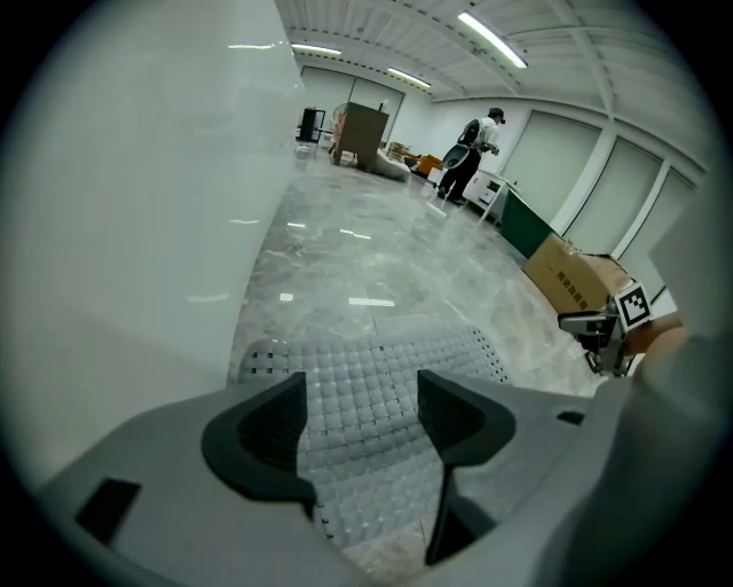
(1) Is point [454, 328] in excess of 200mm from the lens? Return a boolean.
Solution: true
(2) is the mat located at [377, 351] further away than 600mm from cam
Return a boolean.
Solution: false
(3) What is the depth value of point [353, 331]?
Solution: 383mm
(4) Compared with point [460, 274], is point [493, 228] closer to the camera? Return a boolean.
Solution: false
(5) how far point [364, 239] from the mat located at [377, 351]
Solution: 476mm
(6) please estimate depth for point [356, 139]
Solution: 1611mm
